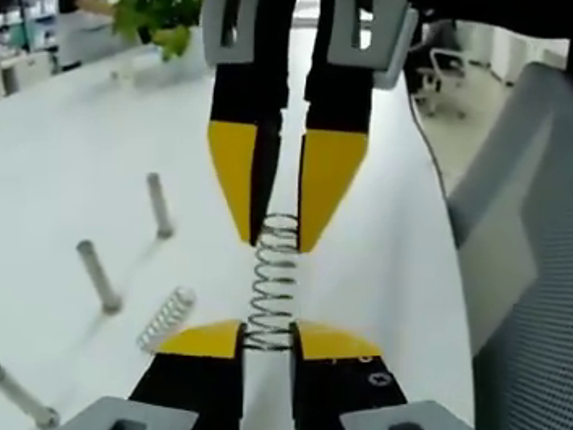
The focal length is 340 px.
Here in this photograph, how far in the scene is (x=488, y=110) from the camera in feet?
9.695

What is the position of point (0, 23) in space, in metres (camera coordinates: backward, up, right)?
(-2.382, 1.999, -3.253)

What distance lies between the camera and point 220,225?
0.297 meters

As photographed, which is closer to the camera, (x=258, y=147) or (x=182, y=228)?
(x=258, y=147)

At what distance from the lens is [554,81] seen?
0.203 metres

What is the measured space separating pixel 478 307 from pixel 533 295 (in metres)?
0.069

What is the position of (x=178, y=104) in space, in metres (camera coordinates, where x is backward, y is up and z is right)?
(-0.596, 0.204, -0.203)

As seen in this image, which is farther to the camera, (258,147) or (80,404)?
(80,404)

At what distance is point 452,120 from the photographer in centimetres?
279.9

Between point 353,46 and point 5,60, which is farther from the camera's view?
point 5,60

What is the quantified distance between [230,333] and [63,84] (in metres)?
1.101

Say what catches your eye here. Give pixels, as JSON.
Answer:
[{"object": "short steel spring", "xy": [274, 275]}]

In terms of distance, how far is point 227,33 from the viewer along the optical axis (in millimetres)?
118

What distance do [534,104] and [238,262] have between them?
28.4 cm

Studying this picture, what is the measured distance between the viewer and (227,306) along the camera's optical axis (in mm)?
225

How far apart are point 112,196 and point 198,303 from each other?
7.24 inches

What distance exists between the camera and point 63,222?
0.294 metres

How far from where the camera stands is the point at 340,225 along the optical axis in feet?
0.970
